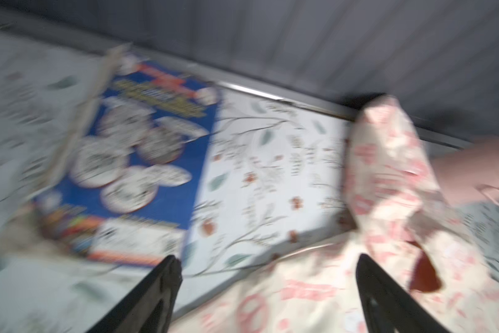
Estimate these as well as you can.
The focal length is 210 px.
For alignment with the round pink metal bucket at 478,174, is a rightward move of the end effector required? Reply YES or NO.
YES

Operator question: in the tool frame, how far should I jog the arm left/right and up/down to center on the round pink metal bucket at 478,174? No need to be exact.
34 centimetres right and 10 centimetres down

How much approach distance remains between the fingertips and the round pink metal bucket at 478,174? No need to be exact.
22 centimetres

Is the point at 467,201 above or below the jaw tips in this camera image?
above

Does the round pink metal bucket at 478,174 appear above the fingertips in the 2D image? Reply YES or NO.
YES

